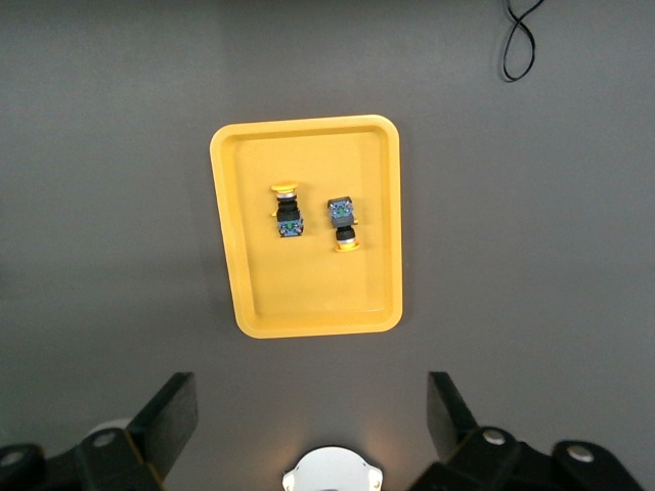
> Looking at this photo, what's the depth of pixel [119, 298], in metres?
0.659 metres.
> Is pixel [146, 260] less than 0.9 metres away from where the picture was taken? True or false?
True.
